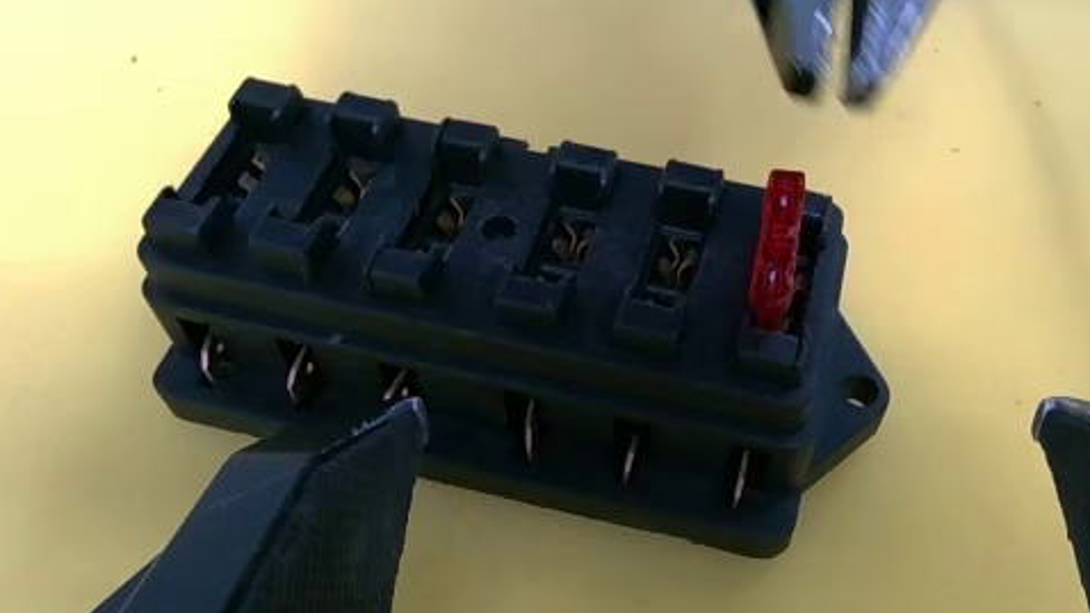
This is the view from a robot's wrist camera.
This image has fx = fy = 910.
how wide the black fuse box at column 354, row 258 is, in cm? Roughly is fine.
5
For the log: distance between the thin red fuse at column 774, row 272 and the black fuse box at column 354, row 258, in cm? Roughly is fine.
6
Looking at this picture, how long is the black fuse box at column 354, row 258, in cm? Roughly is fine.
11
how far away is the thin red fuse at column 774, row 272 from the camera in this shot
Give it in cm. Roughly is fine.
11
